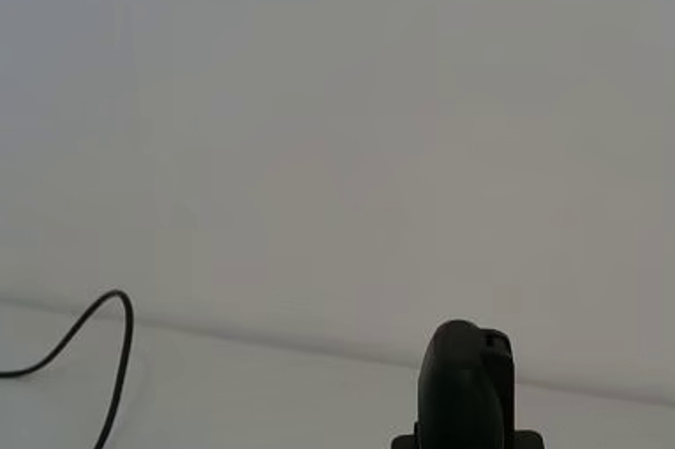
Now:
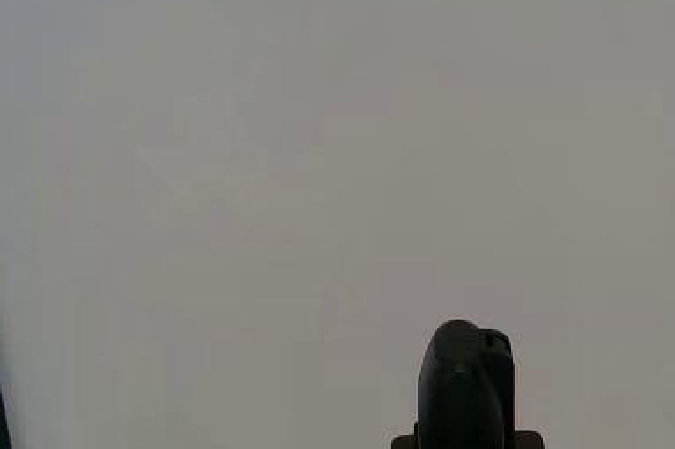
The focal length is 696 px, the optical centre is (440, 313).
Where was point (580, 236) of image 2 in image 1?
out of view
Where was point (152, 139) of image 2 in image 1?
out of view
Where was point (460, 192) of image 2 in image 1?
out of view
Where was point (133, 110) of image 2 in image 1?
out of view
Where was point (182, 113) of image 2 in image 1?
out of view
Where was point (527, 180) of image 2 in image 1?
out of view
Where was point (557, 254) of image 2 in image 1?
out of view
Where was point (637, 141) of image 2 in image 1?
out of view
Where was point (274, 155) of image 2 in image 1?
out of view
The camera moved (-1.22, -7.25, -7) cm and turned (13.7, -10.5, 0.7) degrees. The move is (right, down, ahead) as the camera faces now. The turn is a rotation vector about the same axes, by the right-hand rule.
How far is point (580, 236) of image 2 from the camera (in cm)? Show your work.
Match in image 1: out of view, so can't triangulate
Depth by eye ≈ 50.2 cm
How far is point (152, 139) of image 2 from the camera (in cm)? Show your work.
Match in image 1: out of view, so can't triangulate
Depth by eye ≈ 62.6 cm
